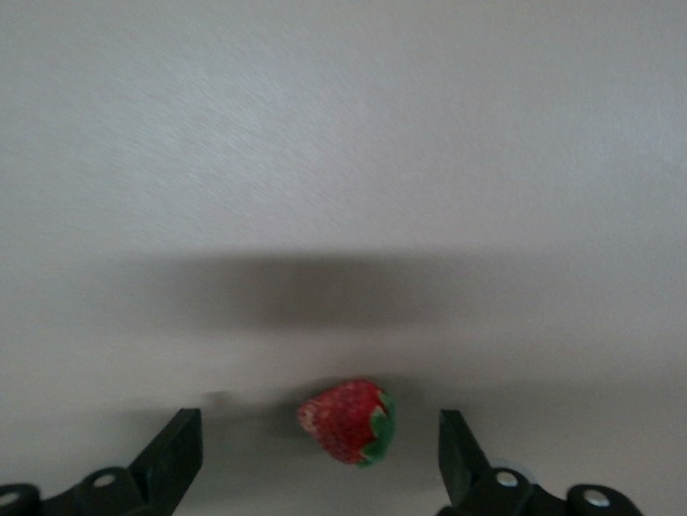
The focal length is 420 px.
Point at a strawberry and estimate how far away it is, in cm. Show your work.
Pixel: (349, 418)
Edge pixels: (325, 392), (386, 450)
Size in pixels = sqrt((386 - 325)^2 + (450 - 392)^2) = 84 px
Actual size ≈ 3.1 cm
Distance from the camera = focal length * actual size / size in pixels = 420 * 3.1 / 84 = 15.5 cm
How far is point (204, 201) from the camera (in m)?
0.15
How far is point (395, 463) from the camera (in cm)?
17.5
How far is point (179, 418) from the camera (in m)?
0.14
